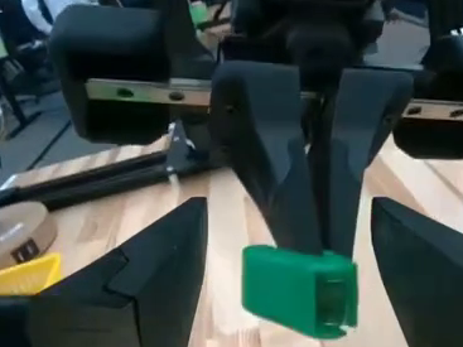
In the left-right direction, the yellow basket at (x=27, y=278) is displaced from the claw by 9 in to the left.
The z-distance from the camera to the yellow basket at (x=27, y=278) is 15 in.
